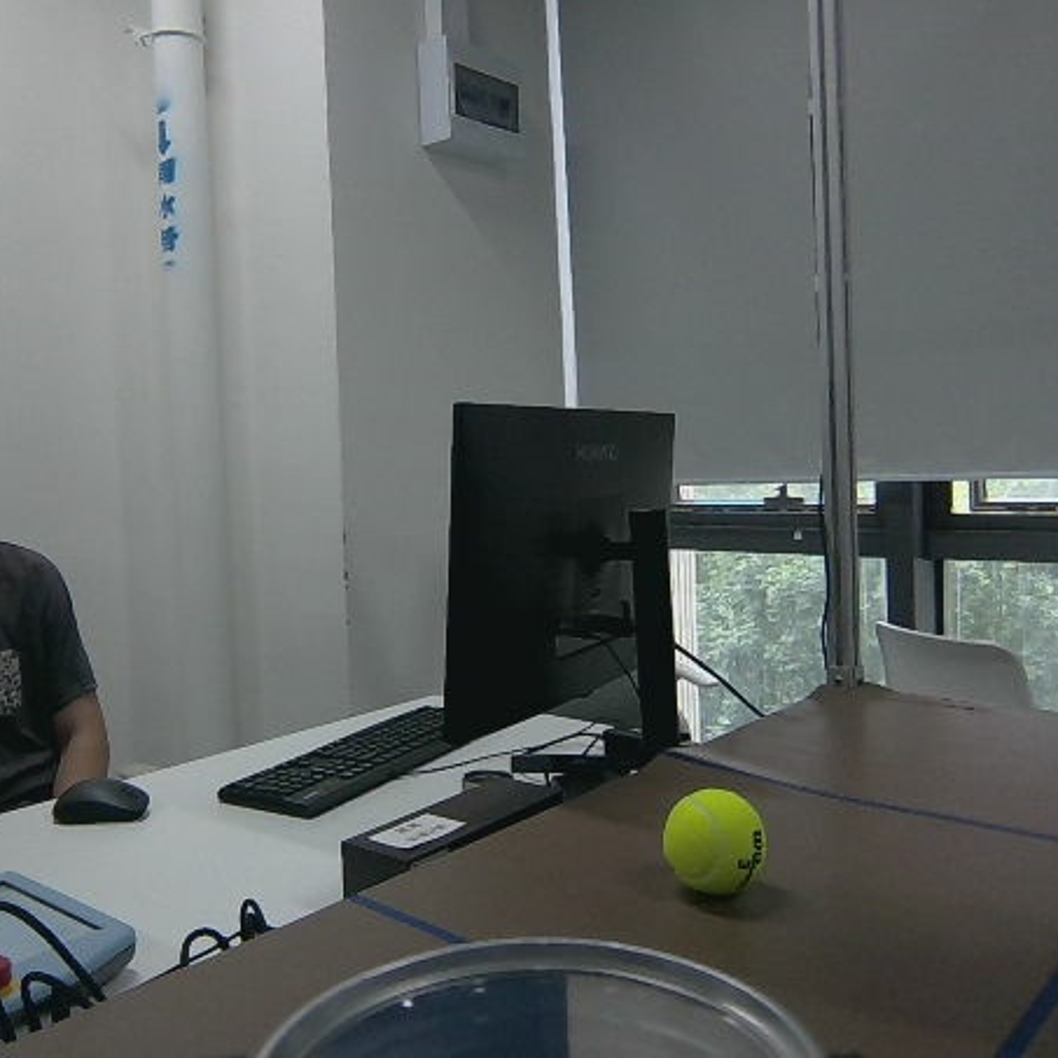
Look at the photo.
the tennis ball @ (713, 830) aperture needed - 6.5 centimeters
